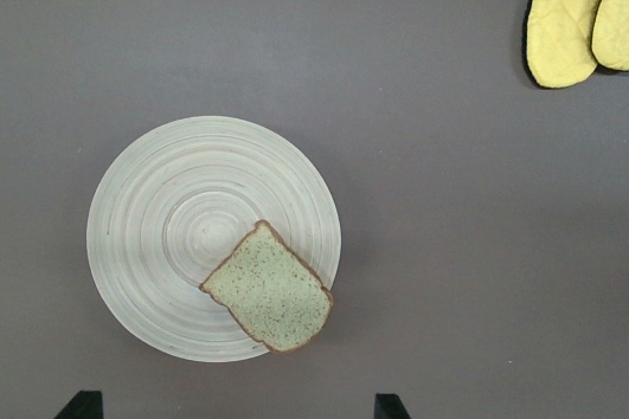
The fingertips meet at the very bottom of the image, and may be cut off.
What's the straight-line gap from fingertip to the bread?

about 15.3 inches

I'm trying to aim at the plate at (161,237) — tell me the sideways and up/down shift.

left: 4.9 inches, up: 0.6 inches

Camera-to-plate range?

about 22.4 inches

